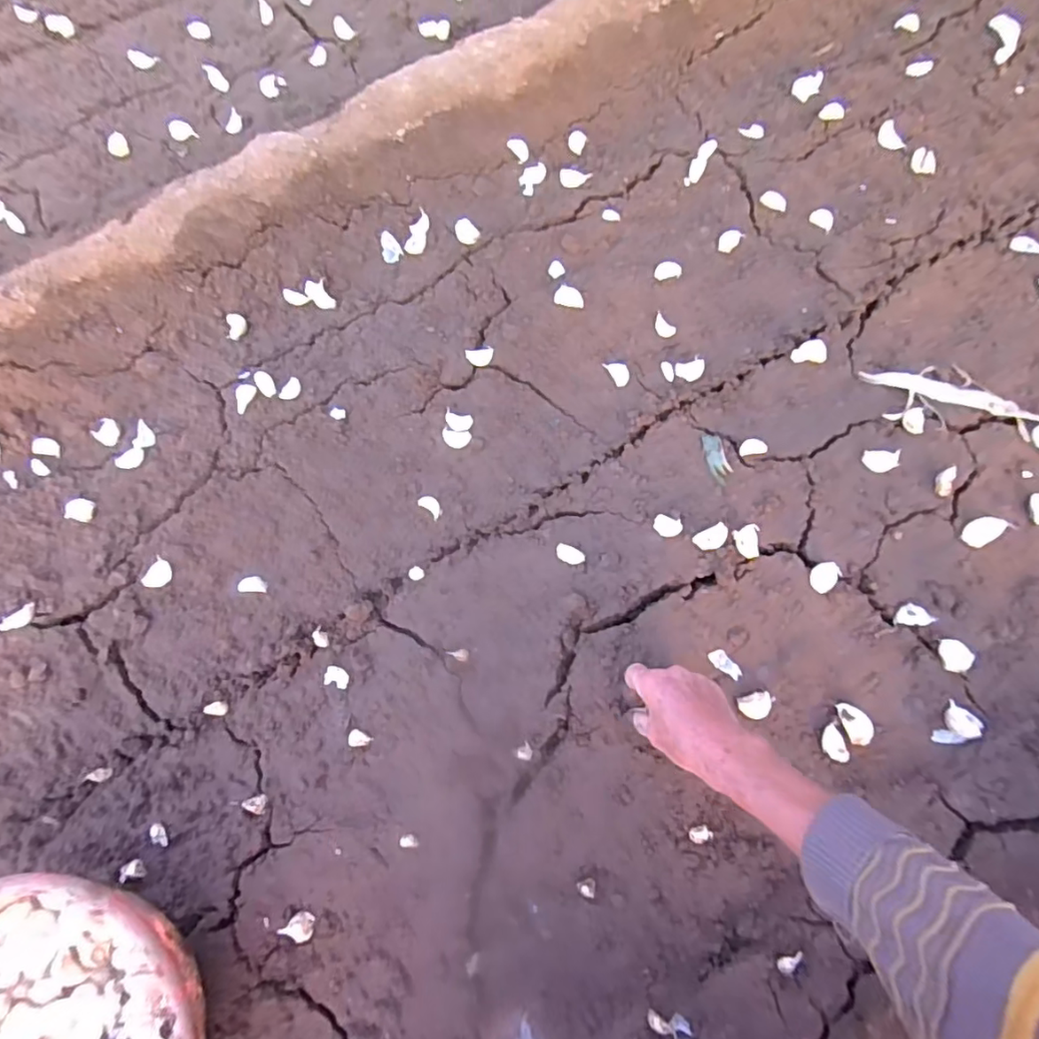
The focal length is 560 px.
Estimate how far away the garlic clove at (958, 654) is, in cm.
56.6
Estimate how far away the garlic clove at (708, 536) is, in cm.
60.1
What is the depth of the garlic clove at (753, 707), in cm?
56.2
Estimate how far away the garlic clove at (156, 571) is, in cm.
62.5
